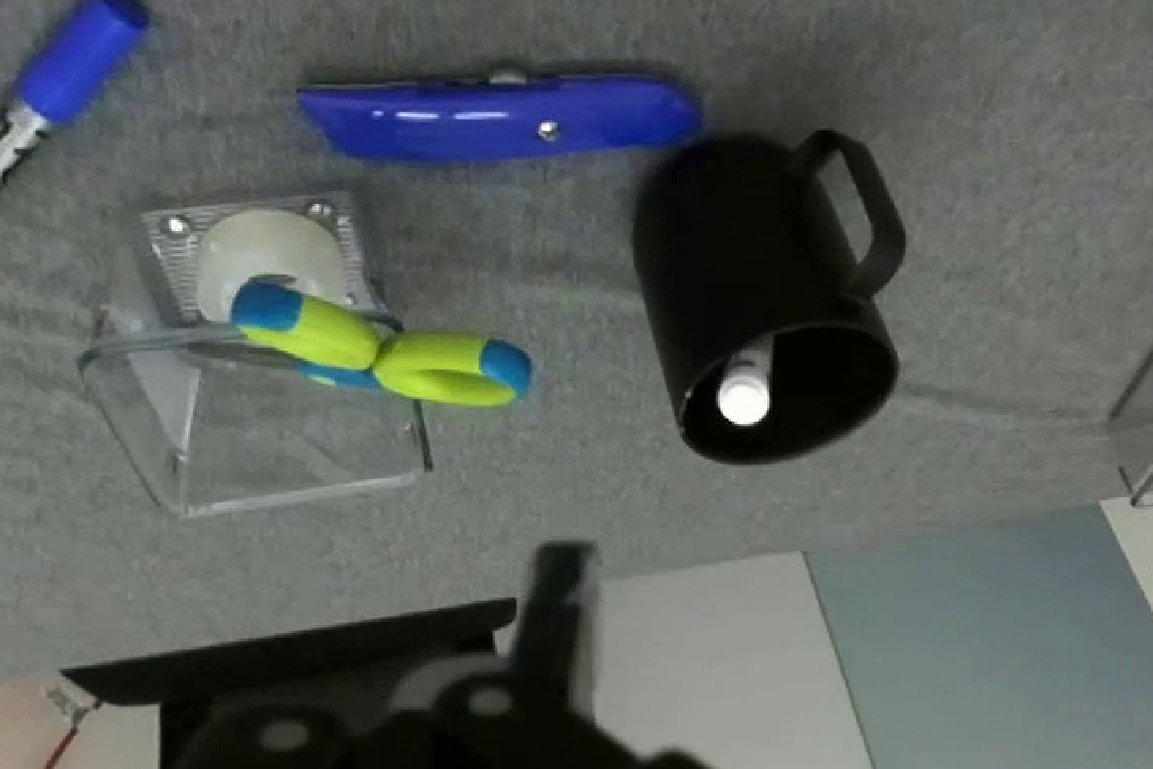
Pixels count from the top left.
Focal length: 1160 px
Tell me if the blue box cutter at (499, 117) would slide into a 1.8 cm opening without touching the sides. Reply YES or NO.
NO

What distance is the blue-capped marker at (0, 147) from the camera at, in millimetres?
approx. 372 mm

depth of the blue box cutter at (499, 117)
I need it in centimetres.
approx. 40.6 cm

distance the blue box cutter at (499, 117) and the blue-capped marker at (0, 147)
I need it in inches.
approx. 6.2 in

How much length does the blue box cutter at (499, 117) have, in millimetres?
approx. 136 mm

